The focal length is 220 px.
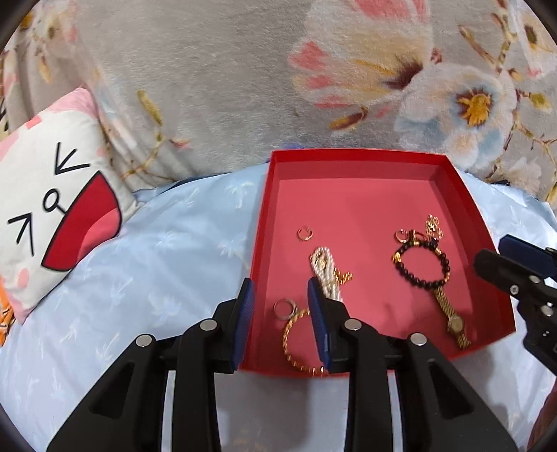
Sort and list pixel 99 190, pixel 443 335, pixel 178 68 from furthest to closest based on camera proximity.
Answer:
pixel 99 190, pixel 178 68, pixel 443 335

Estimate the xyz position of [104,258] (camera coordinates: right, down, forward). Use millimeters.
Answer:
(-259, 48, 250)

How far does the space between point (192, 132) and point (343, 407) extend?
0.381m

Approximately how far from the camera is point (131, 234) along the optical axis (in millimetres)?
260

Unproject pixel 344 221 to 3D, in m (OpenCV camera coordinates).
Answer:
(0.075, -0.005, 0.244)

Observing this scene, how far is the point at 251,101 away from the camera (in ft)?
0.848

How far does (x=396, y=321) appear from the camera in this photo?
0.168 meters

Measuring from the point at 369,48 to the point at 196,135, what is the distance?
270 millimetres

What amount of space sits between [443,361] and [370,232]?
0.192 m

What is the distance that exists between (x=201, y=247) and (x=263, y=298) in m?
0.108

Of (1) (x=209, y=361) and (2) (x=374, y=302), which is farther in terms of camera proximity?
(2) (x=374, y=302)

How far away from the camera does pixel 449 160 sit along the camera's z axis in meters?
0.218

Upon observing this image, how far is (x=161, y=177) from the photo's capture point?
37.9 centimetres

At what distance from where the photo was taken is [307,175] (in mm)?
289

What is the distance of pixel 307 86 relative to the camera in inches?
9.08

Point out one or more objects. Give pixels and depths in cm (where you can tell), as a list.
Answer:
- grey flowered blanket (215, 76): 22.7 cm
- shallow red tray (352, 162): 26.4 cm
- gold watch (450, 316): 15.2 cm
- small gold ring (305, 232)
- silver ring (282, 309)
- pale blue sheet (165, 265): 23.8 cm

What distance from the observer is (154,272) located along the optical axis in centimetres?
23.5

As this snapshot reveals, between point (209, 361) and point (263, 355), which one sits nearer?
point (209, 361)
